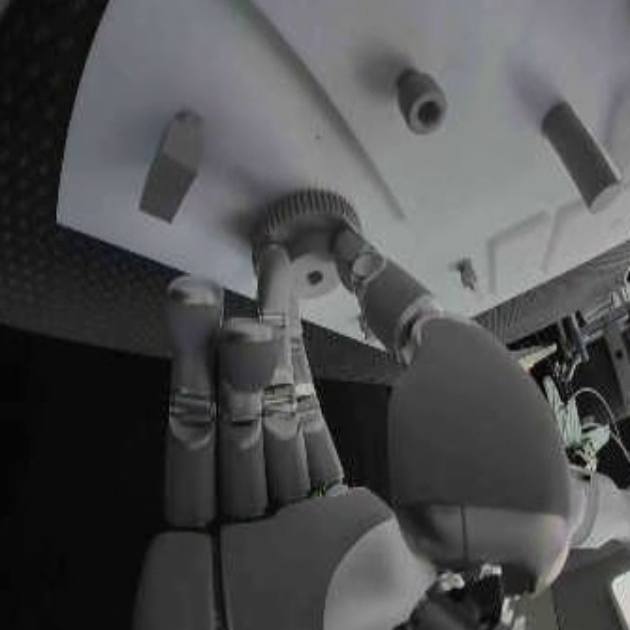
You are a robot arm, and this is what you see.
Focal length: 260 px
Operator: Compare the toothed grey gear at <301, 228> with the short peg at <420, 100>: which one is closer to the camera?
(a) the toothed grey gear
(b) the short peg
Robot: (b) the short peg
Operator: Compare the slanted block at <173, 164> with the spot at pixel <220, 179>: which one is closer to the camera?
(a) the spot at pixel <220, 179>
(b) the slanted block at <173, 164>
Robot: (b) the slanted block at <173, 164>
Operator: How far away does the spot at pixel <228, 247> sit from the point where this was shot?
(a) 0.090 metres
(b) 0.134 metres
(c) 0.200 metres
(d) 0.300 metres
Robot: (b) 0.134 metres
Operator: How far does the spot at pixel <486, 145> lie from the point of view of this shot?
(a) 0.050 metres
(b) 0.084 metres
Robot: (b) 0.084 metres
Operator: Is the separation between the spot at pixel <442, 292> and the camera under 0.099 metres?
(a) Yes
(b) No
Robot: (b) No
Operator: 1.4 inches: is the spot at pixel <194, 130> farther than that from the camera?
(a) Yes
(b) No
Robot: (a) Yes
